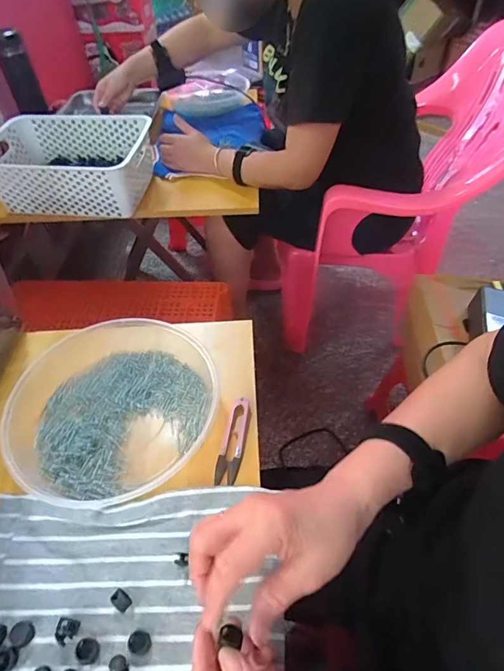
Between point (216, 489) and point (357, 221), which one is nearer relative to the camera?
point (216, 489)

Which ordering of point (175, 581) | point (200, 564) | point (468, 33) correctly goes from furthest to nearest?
point (468, 33) → point (175, 581) → point (200, 564)

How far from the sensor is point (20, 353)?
52.5 cm

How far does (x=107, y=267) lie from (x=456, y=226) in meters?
1.249

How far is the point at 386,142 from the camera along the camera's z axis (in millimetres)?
1195

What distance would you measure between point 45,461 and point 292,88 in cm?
100.2

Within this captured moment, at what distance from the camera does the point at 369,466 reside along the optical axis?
0.342 metres

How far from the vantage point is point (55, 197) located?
77.1cm

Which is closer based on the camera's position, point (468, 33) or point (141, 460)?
point (141, 460)

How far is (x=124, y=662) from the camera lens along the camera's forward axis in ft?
1.024

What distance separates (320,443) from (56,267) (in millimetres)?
1037

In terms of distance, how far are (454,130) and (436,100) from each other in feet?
0.352

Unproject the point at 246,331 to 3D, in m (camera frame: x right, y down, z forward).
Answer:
(-0.008, -0.005, 0.539)

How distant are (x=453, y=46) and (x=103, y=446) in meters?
2.737

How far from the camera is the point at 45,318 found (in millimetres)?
910

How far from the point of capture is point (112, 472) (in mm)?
414

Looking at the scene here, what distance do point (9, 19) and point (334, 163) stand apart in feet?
3.694

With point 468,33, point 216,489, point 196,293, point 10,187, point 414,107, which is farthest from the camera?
point 468,33

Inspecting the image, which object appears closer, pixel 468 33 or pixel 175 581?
pixel 175 581

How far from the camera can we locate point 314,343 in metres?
1.217

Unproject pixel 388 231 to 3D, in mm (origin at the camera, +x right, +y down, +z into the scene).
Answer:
(287, -218, 888)

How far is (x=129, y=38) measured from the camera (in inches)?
54.11

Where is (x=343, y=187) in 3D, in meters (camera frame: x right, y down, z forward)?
(0.178, -0.288, 0.819)
